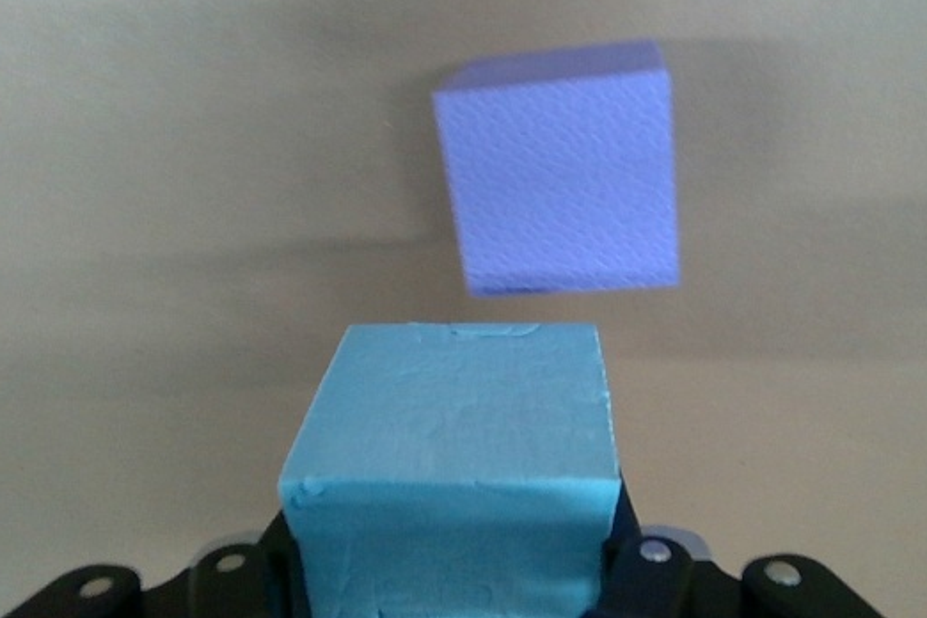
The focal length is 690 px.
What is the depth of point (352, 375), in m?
0.15
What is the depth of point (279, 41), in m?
0.22
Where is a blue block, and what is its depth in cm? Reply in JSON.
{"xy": [554, 137], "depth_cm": 17.3}
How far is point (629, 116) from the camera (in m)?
0.17
